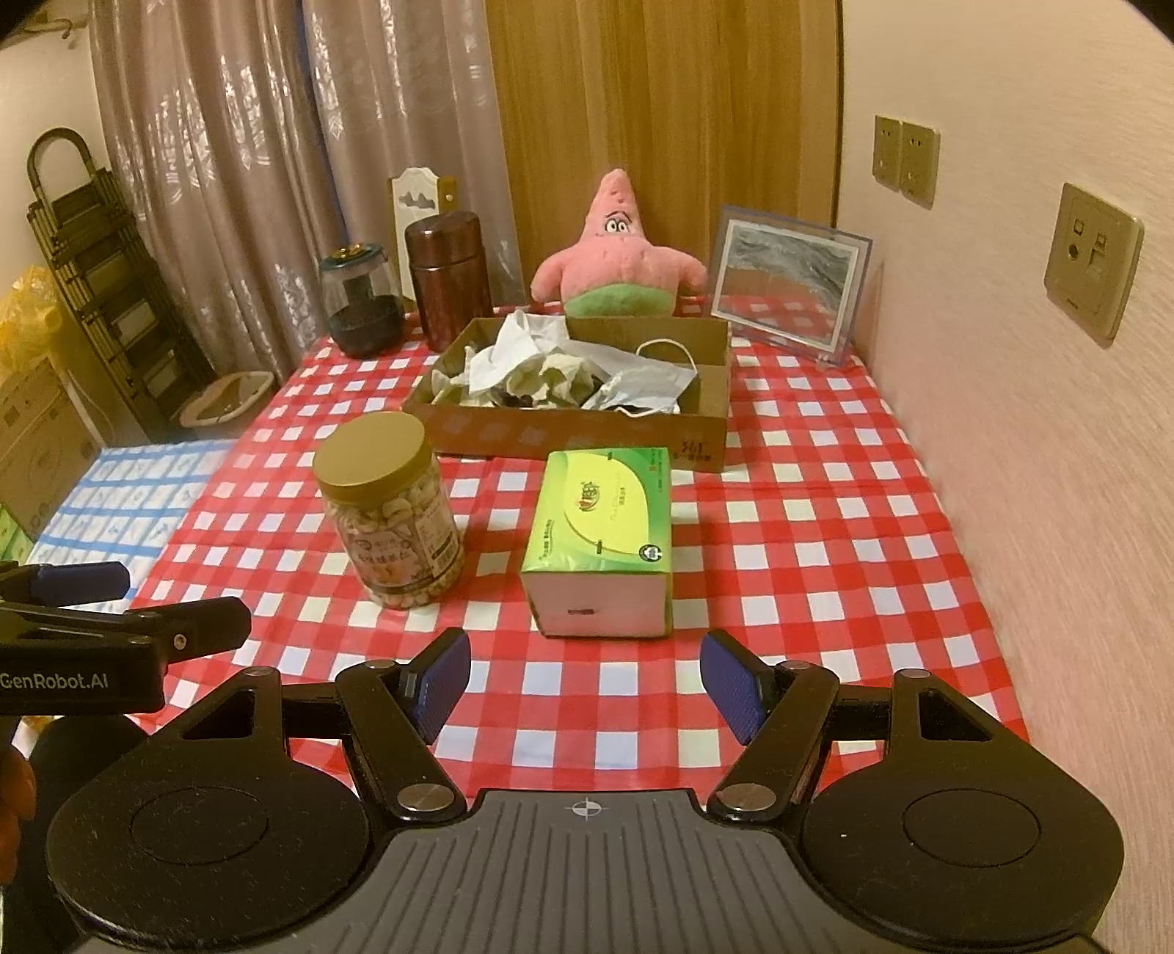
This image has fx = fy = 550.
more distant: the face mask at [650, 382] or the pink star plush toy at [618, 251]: pink star plush toy
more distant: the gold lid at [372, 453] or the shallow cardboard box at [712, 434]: shallow cardboard box
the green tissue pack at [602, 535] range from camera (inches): 14.4
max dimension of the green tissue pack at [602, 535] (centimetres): 14.6
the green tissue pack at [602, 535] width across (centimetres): 9.6
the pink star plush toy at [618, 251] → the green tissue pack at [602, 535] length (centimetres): 47.1
